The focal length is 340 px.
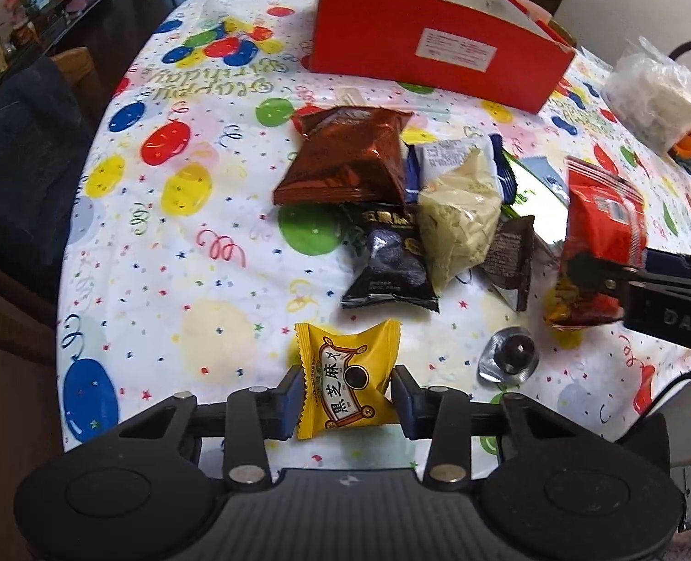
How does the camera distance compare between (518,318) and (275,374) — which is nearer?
(275,374)

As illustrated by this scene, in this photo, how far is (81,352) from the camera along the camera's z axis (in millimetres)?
161

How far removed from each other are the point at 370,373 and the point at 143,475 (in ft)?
0.34

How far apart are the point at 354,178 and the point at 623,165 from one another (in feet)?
1.44

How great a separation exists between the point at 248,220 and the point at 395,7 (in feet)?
0.77

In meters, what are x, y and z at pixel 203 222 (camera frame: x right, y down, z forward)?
(-0.094, -0.039, 0.212)

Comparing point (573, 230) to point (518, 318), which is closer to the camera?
point (573, 230)

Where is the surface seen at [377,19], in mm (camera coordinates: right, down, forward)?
(29, -242, 248)

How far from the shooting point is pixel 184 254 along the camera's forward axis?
0.20 m

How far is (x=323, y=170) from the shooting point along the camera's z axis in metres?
0.20

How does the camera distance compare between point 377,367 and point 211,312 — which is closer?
point 377,367

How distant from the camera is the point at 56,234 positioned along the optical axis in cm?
32.9

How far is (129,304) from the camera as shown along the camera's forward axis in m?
0.18

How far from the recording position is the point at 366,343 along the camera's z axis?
0.501ft

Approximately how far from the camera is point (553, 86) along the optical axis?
301mm

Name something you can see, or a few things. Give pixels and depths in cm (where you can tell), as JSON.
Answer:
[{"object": "dark jacket", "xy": [23, 161]}, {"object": "black packet", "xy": [391, 271], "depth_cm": 18.7}, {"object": "yellow snack packet", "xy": [347, 376], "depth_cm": 14.4}, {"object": "cream packet", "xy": [462, 216], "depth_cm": 17.4}, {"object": "brown bag", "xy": [347, 161], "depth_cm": 19.4}]

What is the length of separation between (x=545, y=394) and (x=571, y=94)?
1.656 ft

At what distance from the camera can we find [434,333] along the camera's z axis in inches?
7.85
